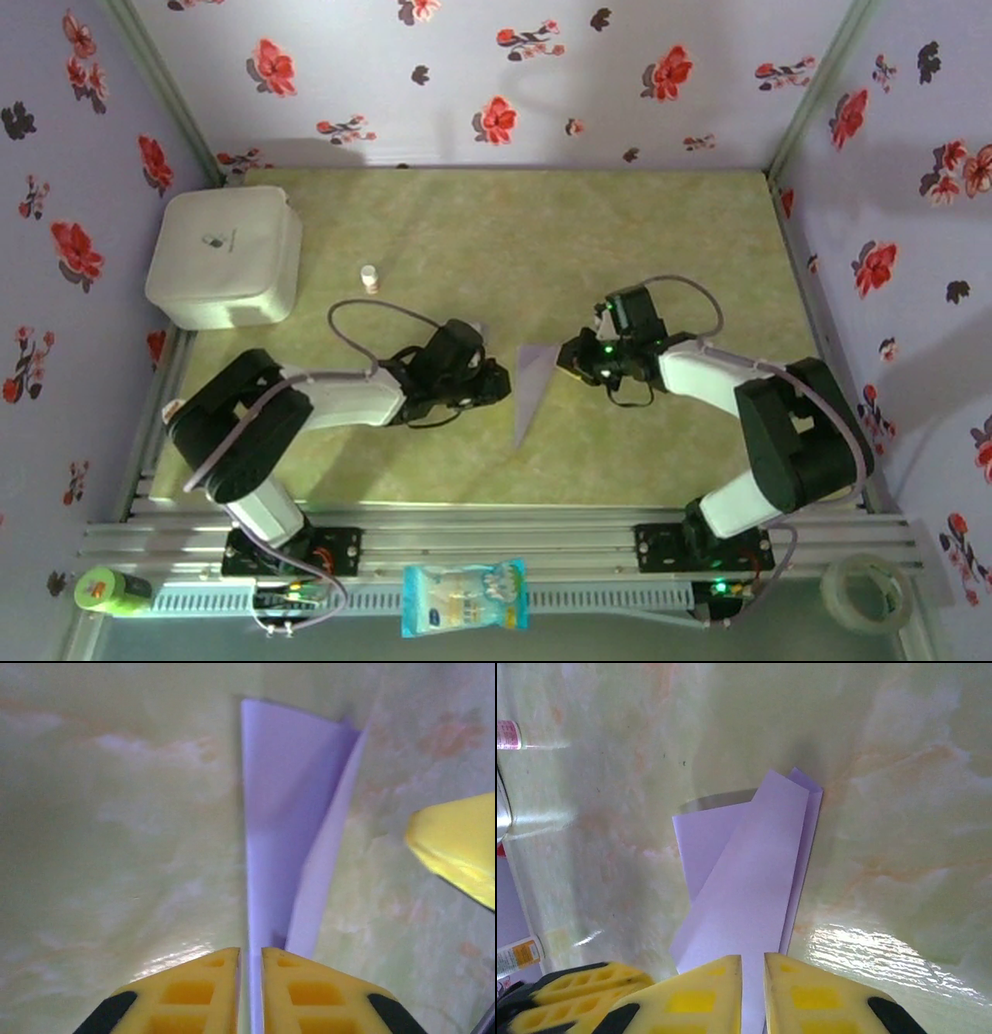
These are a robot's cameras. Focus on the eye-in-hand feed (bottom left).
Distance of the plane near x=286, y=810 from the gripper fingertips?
~0.07 meters.

